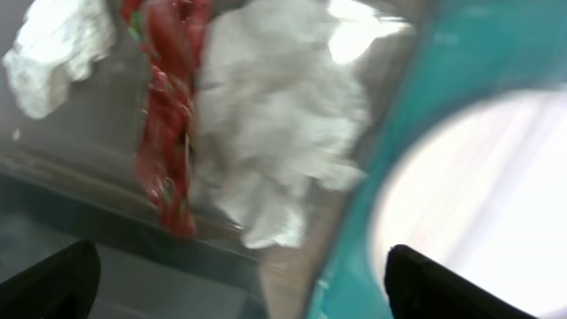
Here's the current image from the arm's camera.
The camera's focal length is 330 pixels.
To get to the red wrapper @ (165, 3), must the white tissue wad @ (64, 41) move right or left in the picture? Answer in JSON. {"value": "right"}
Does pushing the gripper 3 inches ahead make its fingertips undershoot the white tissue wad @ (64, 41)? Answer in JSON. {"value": true}
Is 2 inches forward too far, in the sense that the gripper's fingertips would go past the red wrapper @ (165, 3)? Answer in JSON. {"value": false}
